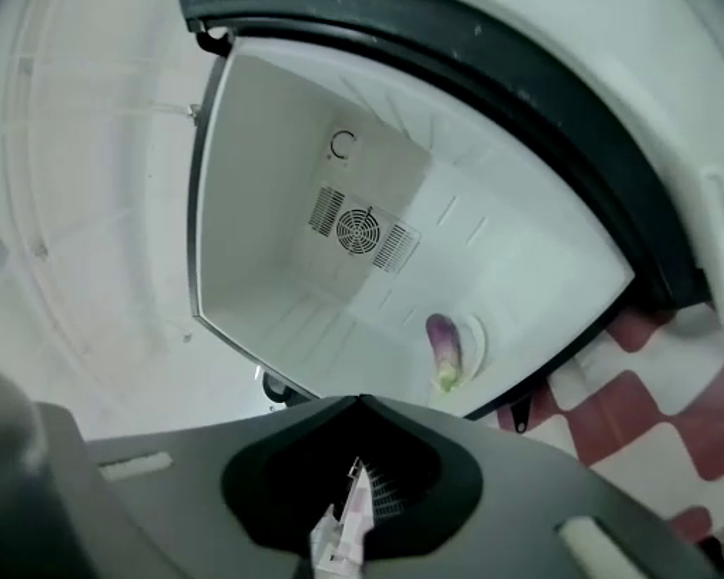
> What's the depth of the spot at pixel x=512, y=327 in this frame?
The spot at pixel x=512, y=327 sits 247 millimetres from the camera.
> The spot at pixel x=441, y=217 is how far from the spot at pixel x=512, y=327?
Measured point to point, the spot at pixel x=512, y=327 and the spot at pixel x=441, y=217 are 206 millimetres apart.
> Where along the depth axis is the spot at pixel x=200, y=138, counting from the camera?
The depth of the spot at pixel x=200, y=138 is 166 millimetres.
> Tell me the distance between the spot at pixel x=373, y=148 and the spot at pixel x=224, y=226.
The distance from the spot at pixel x=373, y=148 to the spot at pixel x=224, y=226 is 258 millimetres.
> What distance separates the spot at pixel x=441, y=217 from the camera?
Measured from the camera, the spot at pixel x=441, y=217 is 340 millimetres away.
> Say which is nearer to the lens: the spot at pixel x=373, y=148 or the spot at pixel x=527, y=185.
From the camera's viewpoint, the closer of the spot at pixel x=373, y=148 and the spot at pixel x=527, y=185 is the spot at pixel x=527, y=185.
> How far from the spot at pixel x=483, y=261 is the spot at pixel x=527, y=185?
Straight-line distance, the spot at pixel x=527, y=185 to the spot at pixel x=483, y=261: 204 millimetres.
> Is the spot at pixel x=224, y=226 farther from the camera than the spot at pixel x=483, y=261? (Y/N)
N
